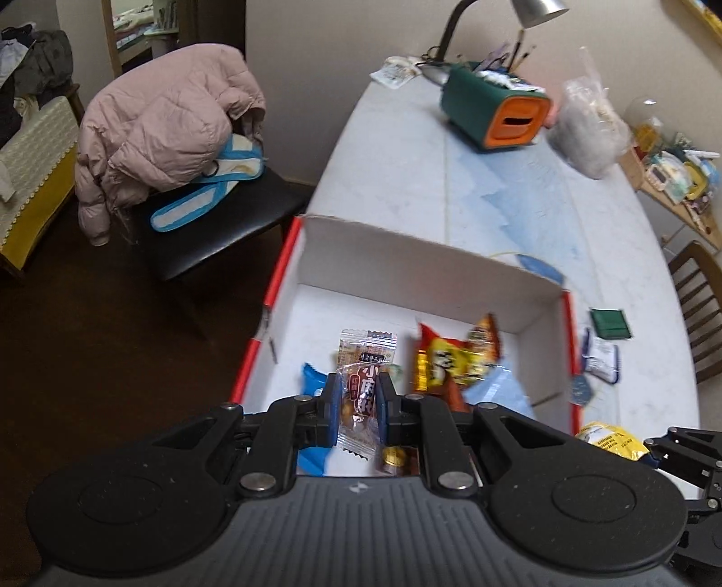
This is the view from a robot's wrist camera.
What's the z-distance of the green packet at x=610, y=323 from the camera in cm? A rough figure will do.
42
What distance is there between the white-and-blue packet at x=600, y=357 and the green packet at x=610, y=323 in cm? A rough figure will do.
8
Hey, which is nearer the camera, the spot at pixel x=257, y=25 or the pink jacket at x=163, y=136?
pink jacket at x=163, y=136
Where along the depth axis is the white-and-blue packet at x=600, y=357, counting from the camera in cm? A rough figure will do.
37
Say how far the spot at pixel x=529, y=435 is from the pink jacket at x=163, y=136. Measure in cm. A rough figure will do.
86
Camera-to-spot at pixel x=173, y=39 range in cm? A rough figure will do.
173
Along the viewing direction, how far away is the spot at pixel x=612, y=93 in cm? A rough figure will do.
70
Tell me the distance from the viewpoint to the spot at pixel x=322, y=475. Measure in cm. A rough figure will do.
27
